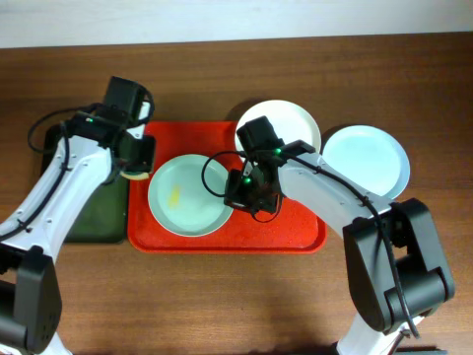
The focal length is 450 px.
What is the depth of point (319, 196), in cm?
57.0
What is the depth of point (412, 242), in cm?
51.3
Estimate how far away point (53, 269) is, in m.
0.457
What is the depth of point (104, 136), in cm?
57.7
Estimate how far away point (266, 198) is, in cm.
78.8
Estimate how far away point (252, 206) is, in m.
0.826
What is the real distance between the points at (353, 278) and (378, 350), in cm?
14.3
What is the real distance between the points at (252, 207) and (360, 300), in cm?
33.5
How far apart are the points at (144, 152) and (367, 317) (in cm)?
43.0
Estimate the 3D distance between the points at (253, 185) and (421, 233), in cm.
34.0
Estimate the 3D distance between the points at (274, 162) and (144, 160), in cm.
23.1
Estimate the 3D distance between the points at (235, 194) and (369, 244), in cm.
37.0
